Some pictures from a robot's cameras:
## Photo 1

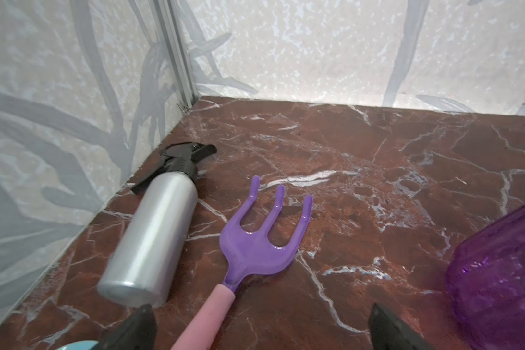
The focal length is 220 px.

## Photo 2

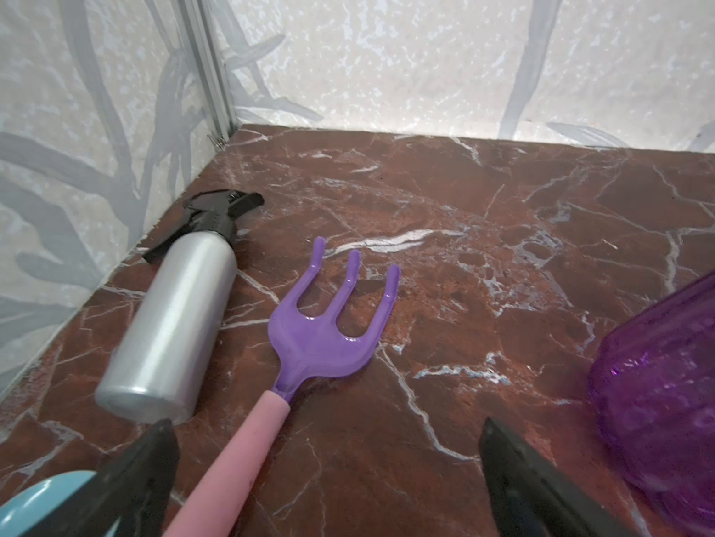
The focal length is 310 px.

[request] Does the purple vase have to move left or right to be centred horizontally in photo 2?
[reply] left
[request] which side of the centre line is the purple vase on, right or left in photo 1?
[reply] right
